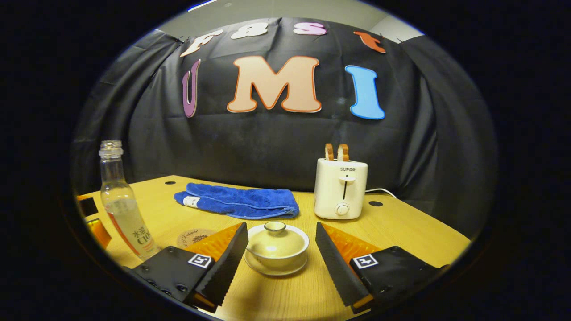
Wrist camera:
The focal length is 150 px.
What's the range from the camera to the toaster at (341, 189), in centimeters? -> 32.1
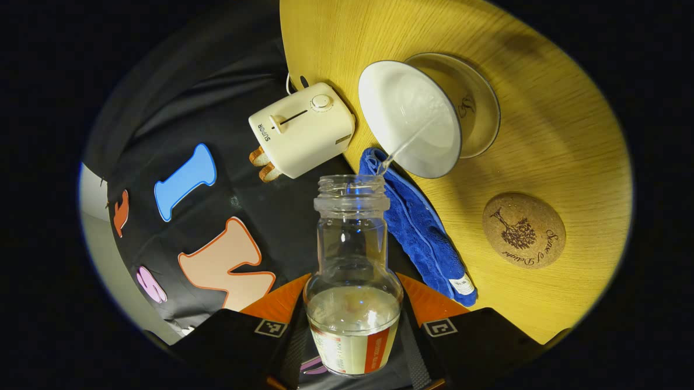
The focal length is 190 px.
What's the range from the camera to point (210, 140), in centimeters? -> 41.3
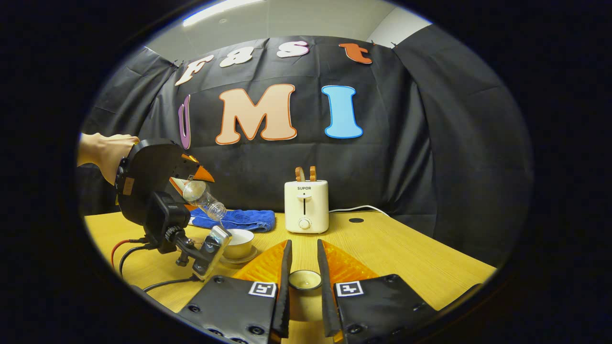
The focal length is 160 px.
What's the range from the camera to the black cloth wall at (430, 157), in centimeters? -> 51.3
